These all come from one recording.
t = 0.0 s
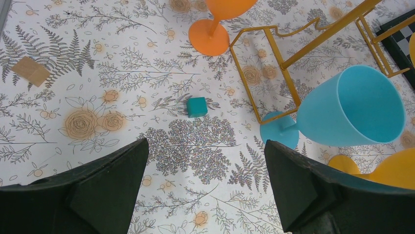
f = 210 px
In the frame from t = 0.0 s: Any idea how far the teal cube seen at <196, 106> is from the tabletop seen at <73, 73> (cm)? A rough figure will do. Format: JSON {"result_cm": 19}
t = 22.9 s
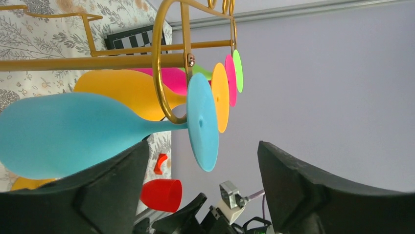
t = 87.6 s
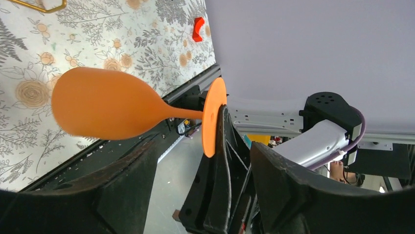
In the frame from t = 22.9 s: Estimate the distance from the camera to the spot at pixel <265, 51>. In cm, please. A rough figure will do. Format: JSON {"result_cm": 82}
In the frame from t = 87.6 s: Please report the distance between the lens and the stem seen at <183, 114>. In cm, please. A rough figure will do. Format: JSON {"result_cm": 21}
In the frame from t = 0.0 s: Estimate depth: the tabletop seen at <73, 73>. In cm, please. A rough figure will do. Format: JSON {"result_cm": 30}
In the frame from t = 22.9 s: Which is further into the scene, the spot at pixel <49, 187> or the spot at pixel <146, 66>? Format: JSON {"result": "spot at pixel <146, 66>"}
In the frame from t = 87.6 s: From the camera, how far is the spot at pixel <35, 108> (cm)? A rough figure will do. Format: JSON {"result_cm": 30}
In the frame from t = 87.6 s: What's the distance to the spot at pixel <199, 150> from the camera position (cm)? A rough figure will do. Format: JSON {"result_cm": 73}
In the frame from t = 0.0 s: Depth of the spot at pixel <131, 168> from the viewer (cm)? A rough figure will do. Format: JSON {"result_cm": 12}
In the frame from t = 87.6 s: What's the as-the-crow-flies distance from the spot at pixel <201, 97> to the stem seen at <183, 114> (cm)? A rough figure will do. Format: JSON {"result_cm": 38}
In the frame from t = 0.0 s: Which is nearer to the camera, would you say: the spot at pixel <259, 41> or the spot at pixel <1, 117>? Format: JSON {"result": "spot at pixel <1, 117>"}
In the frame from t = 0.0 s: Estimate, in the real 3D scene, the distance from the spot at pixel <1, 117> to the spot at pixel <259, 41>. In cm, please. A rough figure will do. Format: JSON {"result_cm": 42}
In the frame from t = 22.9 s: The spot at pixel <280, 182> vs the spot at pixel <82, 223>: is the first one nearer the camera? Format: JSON {"result": false}
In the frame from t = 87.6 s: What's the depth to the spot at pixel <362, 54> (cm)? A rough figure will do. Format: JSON {"result_cm": 66}
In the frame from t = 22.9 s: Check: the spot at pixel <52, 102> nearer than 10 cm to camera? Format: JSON {"result": false}
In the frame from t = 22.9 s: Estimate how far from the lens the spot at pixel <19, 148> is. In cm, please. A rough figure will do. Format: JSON {"result_cm": 17}
